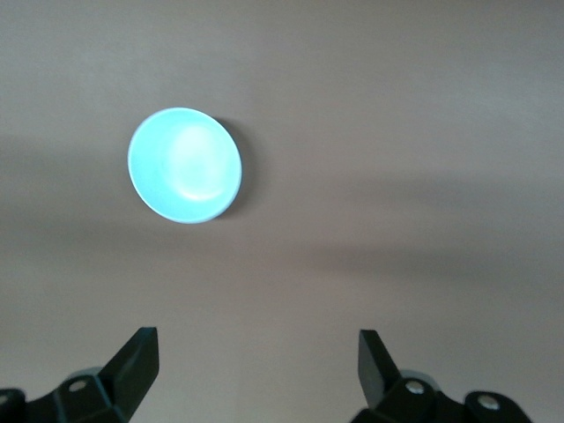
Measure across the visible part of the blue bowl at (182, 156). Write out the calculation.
Actual span: about 12.4 cm
Edge pixels: (142, 123), (226, 207)
Apparent span = sqrt((226 - 142)^2 + (207 - 123)^2) = 119 px
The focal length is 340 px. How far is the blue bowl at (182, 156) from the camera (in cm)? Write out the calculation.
Depth = focal length * actual span / apparent span = 340 * 12.4 / 119 = 35.4 cm
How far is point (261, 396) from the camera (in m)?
0.472
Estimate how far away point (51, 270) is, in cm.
44.3
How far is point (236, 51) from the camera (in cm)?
36.3
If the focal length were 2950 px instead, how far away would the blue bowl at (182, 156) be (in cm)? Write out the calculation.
Depth = focal length * actual span / apparent span = 2950 * 12.4 / 119 = 307.4 cm
